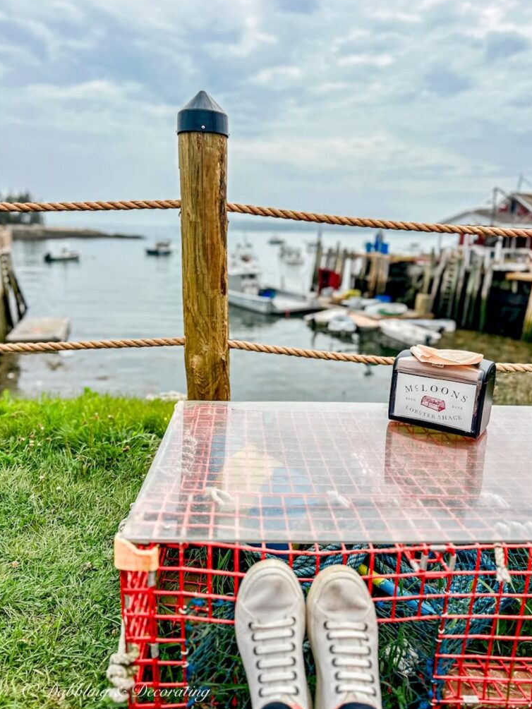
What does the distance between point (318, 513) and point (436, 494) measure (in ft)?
1.10

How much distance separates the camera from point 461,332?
17.2m

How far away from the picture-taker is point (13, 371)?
39.4 feet

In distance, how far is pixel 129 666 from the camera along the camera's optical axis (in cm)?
120

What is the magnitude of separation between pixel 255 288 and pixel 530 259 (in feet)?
35.4

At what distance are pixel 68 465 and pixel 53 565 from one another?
0.60 m

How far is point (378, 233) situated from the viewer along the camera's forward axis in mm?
22841

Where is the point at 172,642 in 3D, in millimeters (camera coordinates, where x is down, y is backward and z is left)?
(663, -1188, 215)

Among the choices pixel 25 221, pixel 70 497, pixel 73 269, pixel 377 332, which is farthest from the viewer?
pixel 25 221

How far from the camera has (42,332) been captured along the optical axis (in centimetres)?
1288

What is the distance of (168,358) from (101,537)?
1265cm

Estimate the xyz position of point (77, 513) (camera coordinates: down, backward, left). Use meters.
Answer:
(0.61, -1.96, 0.72)

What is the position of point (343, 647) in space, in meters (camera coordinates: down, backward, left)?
(0.66, -1.16, -0.17)

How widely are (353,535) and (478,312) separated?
17.9 metres

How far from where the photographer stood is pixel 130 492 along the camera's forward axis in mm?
2102

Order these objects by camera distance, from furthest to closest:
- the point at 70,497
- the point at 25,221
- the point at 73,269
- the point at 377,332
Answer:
1. the point at 25,221
2. the point at 73,269
3. the point at 377,332
4. the point at 70,497

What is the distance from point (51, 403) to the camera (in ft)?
9.63

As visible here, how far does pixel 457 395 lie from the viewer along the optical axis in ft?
5.44

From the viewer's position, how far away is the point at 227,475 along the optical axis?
1410mm

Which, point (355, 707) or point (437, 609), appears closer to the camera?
point (355, 707)

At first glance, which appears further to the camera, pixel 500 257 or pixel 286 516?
pixel 500 257

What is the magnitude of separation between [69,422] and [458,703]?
6.37ft

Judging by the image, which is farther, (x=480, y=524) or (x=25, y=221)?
(x=25, y=221)
